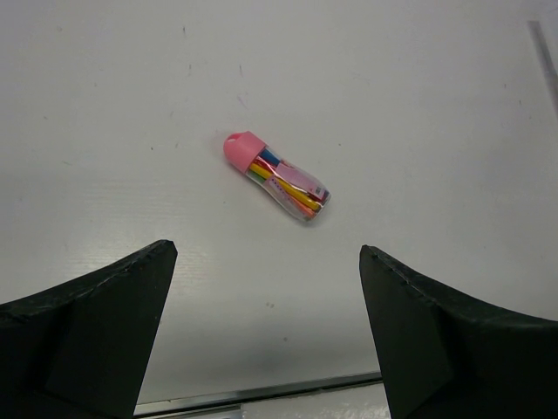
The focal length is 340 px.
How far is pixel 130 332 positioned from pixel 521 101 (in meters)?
0.668

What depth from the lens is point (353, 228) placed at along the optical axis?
42.4 cm

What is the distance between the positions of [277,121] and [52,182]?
0.857ft

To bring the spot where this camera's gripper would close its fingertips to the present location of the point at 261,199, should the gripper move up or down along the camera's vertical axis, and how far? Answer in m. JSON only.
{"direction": "up", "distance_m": 0.032}

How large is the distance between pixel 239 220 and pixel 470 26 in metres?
0.518

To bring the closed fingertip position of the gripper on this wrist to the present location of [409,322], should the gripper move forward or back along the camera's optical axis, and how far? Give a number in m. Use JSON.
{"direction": "back", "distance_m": 0.055}

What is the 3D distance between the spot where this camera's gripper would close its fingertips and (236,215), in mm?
247

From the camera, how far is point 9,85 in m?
0.365

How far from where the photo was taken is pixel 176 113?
0.404m

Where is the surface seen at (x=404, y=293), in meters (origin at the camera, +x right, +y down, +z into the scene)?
(0.036, 0.023, 0.098)

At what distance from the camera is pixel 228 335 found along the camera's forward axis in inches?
14.13

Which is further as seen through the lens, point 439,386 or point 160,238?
point 160,238

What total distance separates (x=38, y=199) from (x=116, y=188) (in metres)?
0.074

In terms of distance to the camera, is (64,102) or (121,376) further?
(64,102)

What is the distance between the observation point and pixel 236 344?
35.8 cm

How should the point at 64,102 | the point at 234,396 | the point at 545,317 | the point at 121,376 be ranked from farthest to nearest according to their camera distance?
1. the point at 545,317
2. the point at 64,102
3. the point at 234,396
4. the point at 121,376

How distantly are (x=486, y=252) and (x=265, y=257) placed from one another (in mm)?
310

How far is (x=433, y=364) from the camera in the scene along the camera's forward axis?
8.0 centimetres

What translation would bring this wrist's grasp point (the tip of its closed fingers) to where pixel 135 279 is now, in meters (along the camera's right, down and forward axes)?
(-0.041, 0.005, -0.039)

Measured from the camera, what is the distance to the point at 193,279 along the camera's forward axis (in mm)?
364

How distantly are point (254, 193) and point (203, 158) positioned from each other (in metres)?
0.071

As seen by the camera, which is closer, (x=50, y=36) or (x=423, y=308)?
(x=423, y=308)

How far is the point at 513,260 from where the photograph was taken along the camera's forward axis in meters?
0.474

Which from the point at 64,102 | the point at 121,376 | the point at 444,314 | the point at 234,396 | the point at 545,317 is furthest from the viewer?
the point at 545,317

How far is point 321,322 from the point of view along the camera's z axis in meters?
0.386

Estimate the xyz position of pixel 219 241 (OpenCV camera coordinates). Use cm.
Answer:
(-6.6, 3.2, 38.0)

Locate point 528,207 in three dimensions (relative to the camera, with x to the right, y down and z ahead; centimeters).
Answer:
(37.2, -0.8, 50.4)
